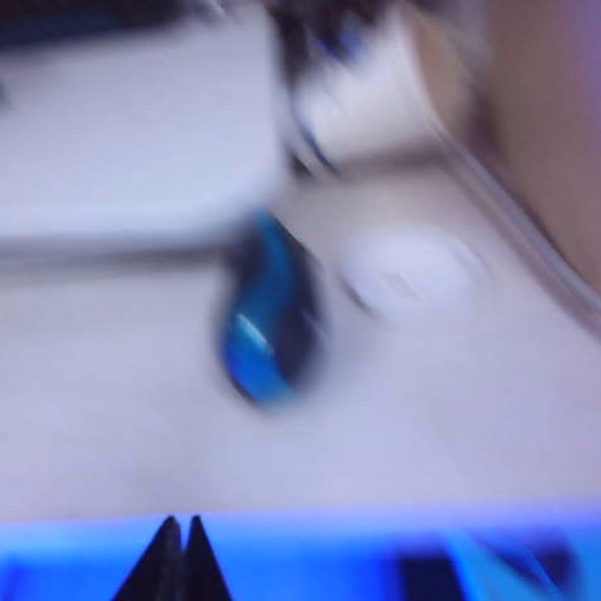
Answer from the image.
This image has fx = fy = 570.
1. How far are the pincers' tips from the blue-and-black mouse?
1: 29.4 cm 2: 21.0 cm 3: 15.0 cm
3
